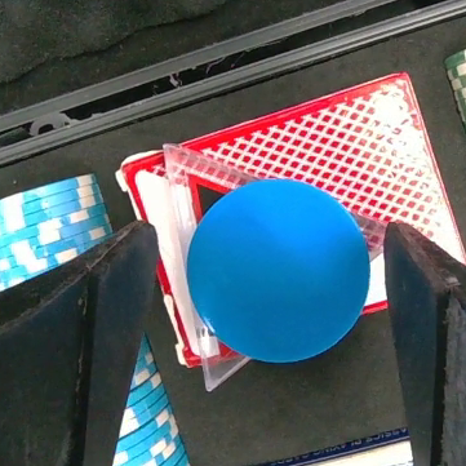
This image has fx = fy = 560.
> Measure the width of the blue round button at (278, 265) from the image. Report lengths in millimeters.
approx. 49 millimeters
